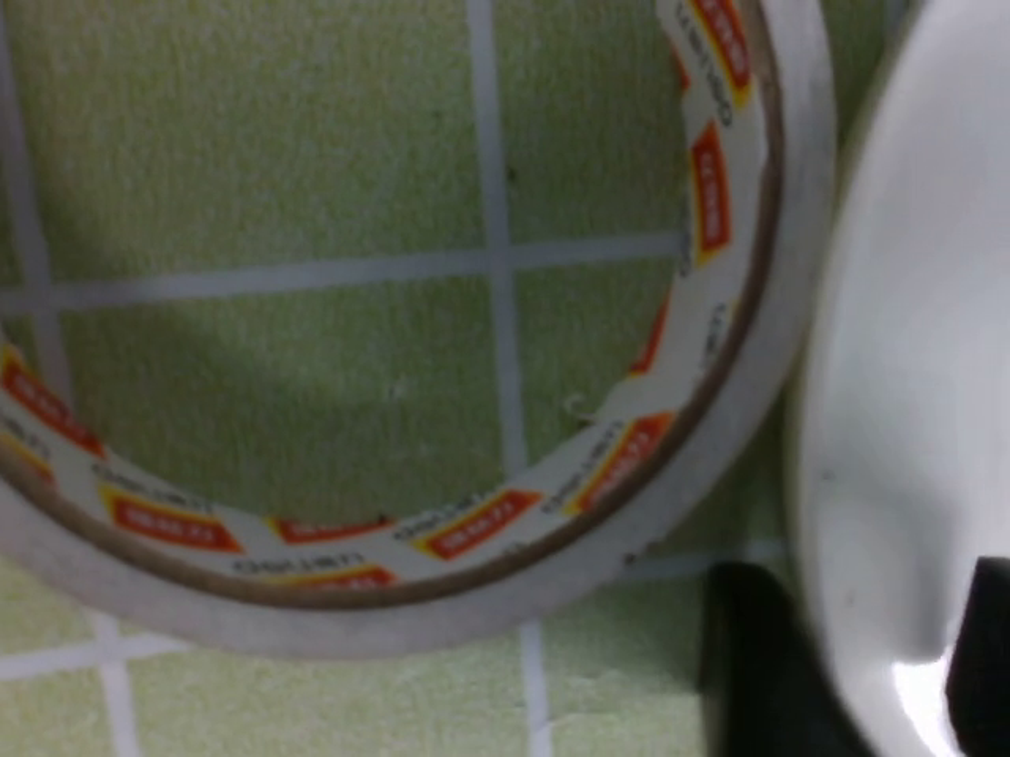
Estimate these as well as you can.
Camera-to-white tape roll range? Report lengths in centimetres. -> It's roughly 8.8 cm from the lens.
